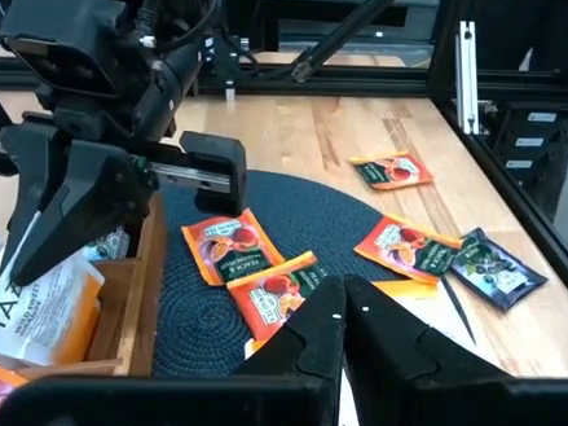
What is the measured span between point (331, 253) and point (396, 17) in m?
0.65

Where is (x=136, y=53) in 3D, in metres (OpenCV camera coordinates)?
(-0.076, -0.082, 0.220)

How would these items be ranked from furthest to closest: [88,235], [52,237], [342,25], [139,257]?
[342,25], [139,257], [88,235], [52,237]

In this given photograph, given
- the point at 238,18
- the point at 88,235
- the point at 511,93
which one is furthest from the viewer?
the point at 238,18

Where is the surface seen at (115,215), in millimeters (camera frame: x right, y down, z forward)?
(-98, 2, 249)

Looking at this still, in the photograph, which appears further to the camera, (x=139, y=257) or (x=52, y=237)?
(x=139, y=257)

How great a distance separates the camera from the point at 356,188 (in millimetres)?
439

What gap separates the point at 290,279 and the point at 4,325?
0.19m

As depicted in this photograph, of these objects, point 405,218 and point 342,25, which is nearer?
point 405,218

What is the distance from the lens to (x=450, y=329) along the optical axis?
0.30 meters

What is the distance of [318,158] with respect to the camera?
481mm

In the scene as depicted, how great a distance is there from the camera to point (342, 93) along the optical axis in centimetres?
60.9

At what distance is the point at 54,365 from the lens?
0.771 feet

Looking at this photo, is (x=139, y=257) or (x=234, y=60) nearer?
(x=139, y=257)

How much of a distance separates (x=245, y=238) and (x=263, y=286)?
57mm

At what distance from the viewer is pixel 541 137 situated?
643 mm

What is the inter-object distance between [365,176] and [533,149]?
1.253 ft

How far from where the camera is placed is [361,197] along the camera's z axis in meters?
0.43

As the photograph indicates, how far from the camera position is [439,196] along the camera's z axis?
434 mm

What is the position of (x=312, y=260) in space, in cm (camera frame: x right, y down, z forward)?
(2.4, 4.0, 34.7)

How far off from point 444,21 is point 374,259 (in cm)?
38.5

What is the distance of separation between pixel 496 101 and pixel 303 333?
660 millimetres

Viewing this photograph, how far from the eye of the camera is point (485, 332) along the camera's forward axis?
0.30 meters
